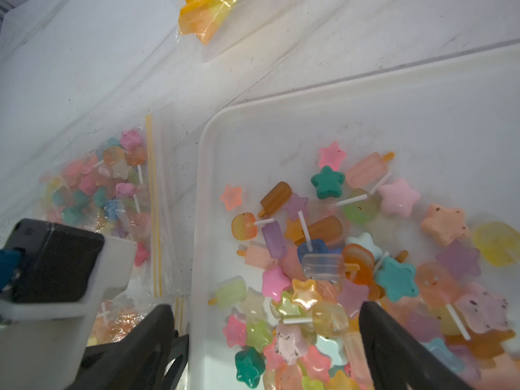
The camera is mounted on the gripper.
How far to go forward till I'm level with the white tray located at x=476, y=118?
Roughly 3.3in

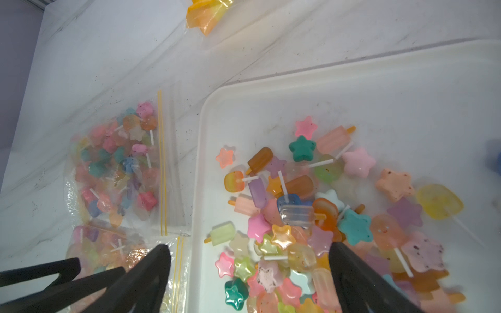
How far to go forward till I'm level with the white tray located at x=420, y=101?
Roughly 3.3in

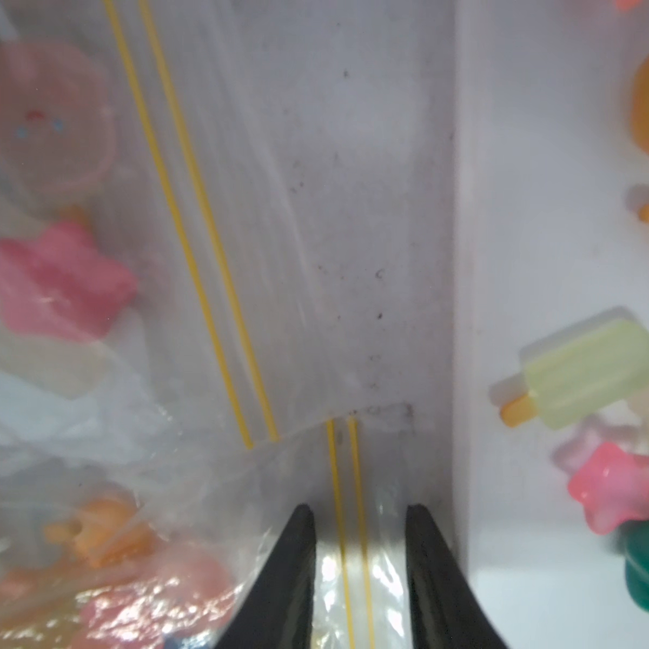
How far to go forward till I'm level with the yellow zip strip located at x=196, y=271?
Roughly 0.4in

